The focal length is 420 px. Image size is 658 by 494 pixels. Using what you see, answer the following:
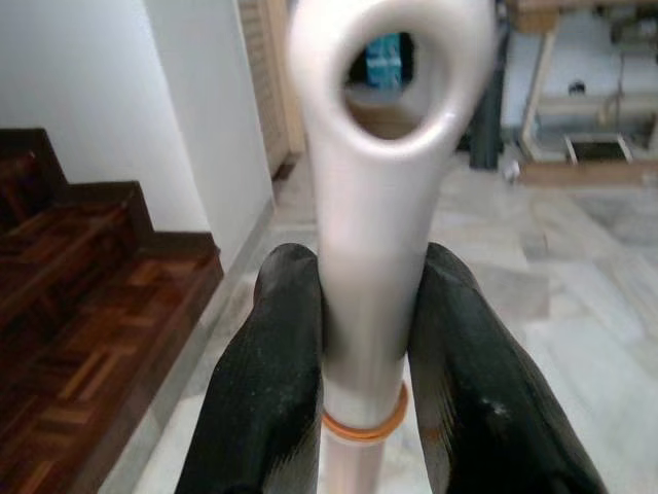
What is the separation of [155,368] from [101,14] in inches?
29.57

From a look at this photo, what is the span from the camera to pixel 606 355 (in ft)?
3.237

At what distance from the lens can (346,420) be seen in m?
0.102

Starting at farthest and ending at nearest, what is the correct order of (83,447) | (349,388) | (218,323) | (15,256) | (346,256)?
(218,323) > (15,256) > (83,447) > (349,388) > (346,256)

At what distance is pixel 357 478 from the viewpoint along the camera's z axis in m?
0.122

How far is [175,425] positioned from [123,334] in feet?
0.749

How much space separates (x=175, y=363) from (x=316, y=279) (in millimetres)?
985

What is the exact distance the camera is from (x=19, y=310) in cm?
84.7

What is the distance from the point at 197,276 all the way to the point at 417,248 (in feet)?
3.570

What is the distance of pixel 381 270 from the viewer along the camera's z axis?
0.239 ft

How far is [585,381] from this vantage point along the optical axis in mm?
932

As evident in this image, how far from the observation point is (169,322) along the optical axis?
95.7cm

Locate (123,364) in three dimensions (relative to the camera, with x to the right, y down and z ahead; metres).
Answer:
(-0.430, 0.248, 0.859)

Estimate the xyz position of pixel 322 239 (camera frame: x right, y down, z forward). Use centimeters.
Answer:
(-0.2, -0.1, 7.4)

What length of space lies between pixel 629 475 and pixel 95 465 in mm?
976

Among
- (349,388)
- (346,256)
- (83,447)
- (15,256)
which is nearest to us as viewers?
(346,256)

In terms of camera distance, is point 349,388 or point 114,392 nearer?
point 349,388

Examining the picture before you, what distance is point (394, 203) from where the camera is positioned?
6.6 centimetres

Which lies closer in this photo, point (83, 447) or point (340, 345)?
point (340, 345)

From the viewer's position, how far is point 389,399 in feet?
0.335

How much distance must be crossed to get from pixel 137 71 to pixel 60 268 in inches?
18.52

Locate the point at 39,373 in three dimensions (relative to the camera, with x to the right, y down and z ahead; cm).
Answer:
(-59.5, 26.2, 84.8)

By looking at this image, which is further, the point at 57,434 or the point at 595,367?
the point at 595,367
